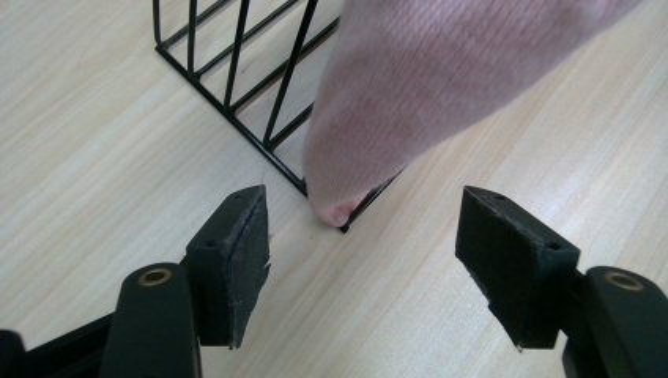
- point [219, 120] vs point [337, 96] nearer camera: point [337, 96]
- point [616, 82] distance from lens (centimetres): 22.2
- depth reading for point [416, 115] (centimetres): 7.8
